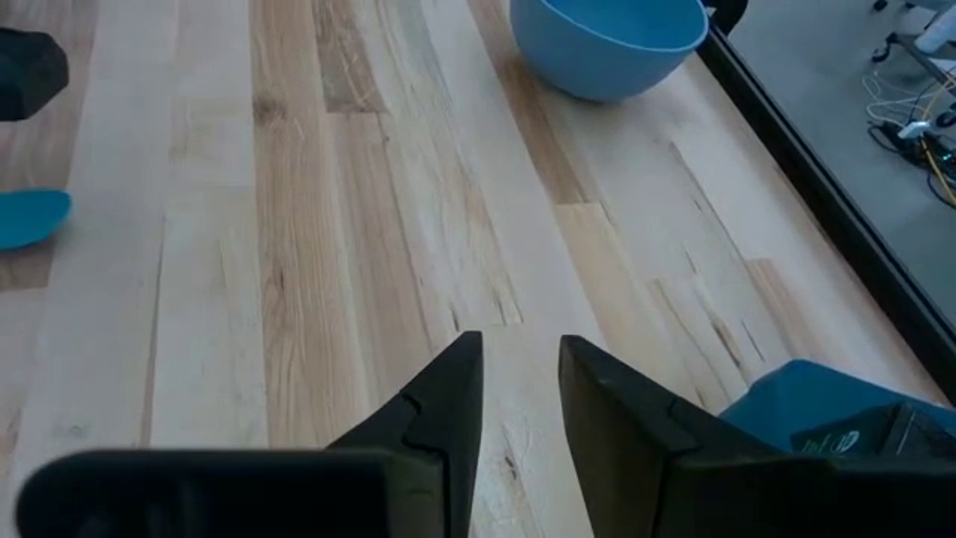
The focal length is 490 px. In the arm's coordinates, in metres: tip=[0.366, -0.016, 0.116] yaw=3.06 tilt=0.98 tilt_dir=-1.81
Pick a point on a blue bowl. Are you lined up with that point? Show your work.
Blue bowl: pixel (602, 45)
Spot straight below the gripper: (434, 479)
Offset right in the image ≈ 0.084 m
Offset up in the image ≈ 0.253 m
Image right, in the arm's axes = (cos(yaw), sin(yaw)) = (cos(3.06), sin(3.06)) = (-0.997, 0.082)
Image up, in the arm's axes = (-sin(yaw), cos(yaw)) = (-0.082, -0.997)
Move = offset right × image right + offset up × image up = 0.084 × (-0.997, 0.082) + 0.253 × (-0.082, -0.997) = (-0.104, -0.245) m
Goal = tip + move = (0.366, -0.016) + (-0.104, -0.245) = (0.262, -0.261) m
Distance to move = √((-0.104)² + (-0.245)²) = 0.266 m
Lined up (within 0.02 m)? 0.266 ≥ 0.02, so no
